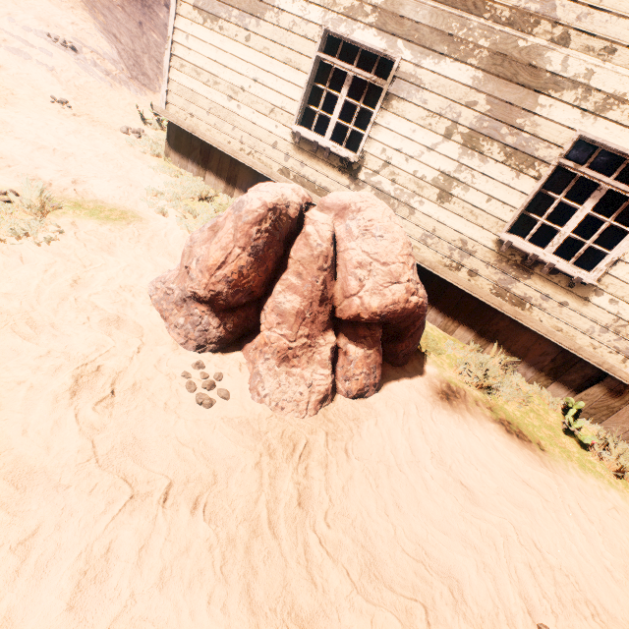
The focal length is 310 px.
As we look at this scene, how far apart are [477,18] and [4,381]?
6478mm

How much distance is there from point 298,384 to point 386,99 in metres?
4.59

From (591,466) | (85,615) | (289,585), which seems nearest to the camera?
(85,615)

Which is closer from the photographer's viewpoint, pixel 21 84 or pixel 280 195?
pixel 280 195

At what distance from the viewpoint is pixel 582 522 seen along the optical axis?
342 centimetres

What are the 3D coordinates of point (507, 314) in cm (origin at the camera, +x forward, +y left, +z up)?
(505, -310, 1)

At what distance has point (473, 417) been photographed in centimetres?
413

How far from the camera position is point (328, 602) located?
2025mm

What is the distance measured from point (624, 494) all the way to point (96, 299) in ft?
22.3

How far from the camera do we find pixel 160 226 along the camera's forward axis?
4965mm

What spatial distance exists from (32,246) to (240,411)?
3089mm

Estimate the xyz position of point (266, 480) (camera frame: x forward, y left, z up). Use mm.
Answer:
(2496, 378, -1314)

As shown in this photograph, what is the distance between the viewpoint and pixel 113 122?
834 cm

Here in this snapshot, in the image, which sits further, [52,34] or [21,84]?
[52,34]

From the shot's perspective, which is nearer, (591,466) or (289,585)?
(289,585)

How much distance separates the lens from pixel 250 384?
313 centimetres

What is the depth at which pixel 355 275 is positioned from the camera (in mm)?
3398

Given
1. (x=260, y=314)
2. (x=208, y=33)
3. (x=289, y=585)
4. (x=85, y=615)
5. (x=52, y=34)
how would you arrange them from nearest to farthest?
(x=85, y=615)
(x=289, y=585)
(x=260, y=314)
(x=208, y=33)
(x=52, y=34)

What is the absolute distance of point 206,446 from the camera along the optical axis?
8.30 ft

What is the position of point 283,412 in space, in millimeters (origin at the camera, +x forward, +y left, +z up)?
(3053, 301, -949)

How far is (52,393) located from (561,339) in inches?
247

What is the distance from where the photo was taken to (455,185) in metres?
4.87

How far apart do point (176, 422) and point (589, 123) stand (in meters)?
5.82
